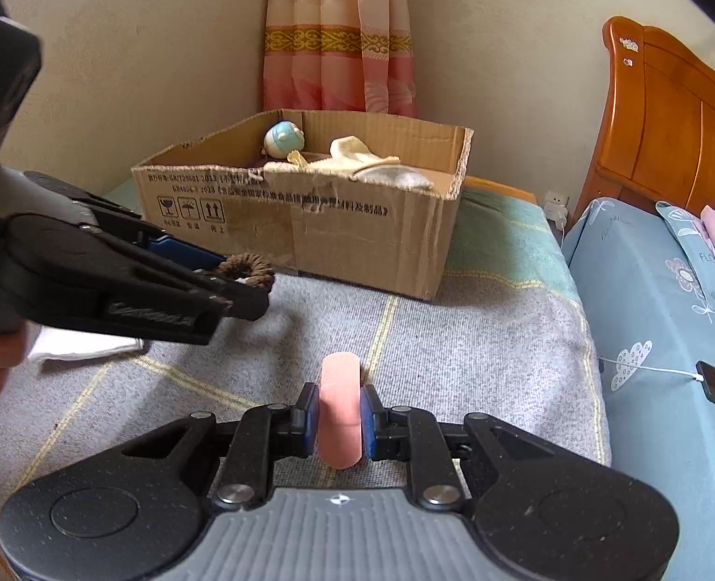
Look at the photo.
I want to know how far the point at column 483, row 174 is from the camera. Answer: around 110.0cm
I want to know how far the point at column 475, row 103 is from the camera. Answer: around 96.4cm
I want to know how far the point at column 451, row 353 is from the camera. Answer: around 20.4cm
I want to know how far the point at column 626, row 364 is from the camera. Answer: around 51.4cm
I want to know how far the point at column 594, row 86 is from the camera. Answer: around 78.1cm
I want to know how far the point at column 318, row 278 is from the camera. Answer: around 25.0cm
